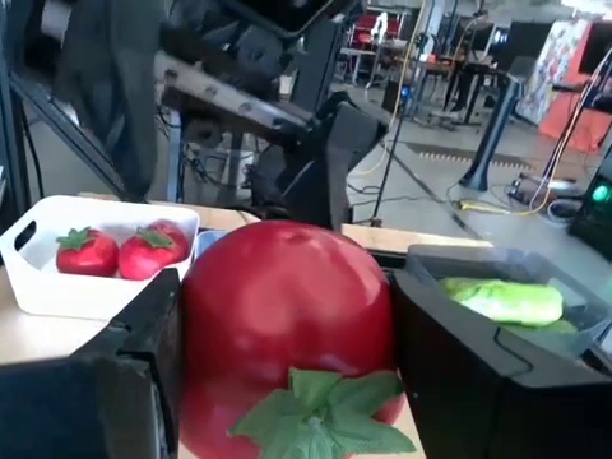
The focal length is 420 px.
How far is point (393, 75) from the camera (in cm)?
497.2
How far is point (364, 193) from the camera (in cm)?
304.0
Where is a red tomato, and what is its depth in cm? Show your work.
Location: (87, 247)
Opposite edges: (58, 249), (117, 253)
Span in pixels = √((117 − 58)² + (253 − 249)²) = 59 px
Real span ≈ 6.5 cm
Distance = focal length × real span / span in pixels = 420 × 6.5 / 59 = 46.3 cm
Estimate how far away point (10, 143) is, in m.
0.507
